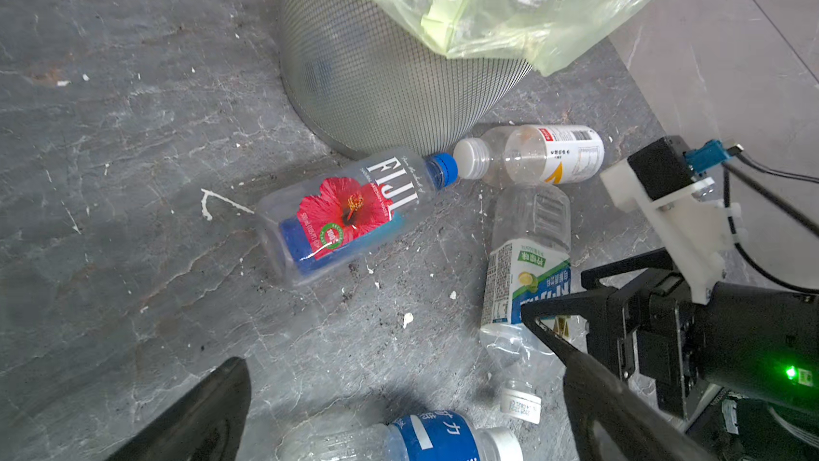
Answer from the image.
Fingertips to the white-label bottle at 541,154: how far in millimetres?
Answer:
302 millimetres
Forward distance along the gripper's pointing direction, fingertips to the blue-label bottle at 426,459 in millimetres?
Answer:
44 millimetres
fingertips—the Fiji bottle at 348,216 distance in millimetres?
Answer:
141 millimetres
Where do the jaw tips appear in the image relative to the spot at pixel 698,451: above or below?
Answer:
above
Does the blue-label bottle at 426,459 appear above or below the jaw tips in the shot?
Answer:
below
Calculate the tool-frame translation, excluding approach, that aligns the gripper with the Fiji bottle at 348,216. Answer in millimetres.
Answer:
left 42 millimetres / down 26 millimetres
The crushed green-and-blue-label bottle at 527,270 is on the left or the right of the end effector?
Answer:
right
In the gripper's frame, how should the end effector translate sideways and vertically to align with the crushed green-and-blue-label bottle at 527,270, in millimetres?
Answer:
right 103 millimetres / down 92 millimetres
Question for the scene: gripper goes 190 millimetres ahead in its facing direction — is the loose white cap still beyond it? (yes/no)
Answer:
no
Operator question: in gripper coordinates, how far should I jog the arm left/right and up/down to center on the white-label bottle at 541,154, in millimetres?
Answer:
right 142 millimetres / down 31 millimetres
